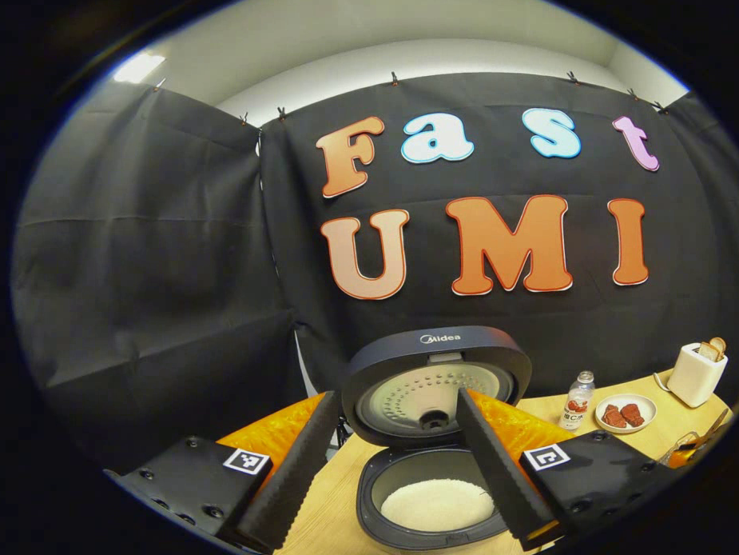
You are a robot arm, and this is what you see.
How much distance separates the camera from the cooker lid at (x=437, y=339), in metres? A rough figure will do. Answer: 0.24 metres
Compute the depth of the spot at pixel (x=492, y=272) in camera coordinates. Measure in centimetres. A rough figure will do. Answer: 67 centimetres
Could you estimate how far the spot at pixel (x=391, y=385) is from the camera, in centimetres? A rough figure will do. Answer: 29 centimetres
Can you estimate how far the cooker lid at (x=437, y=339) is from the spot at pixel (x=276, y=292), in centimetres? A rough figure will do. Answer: 87 centimetres
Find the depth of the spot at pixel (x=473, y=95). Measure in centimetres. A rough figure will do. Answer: 64 centimetres
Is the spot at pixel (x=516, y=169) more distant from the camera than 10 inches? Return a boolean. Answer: True
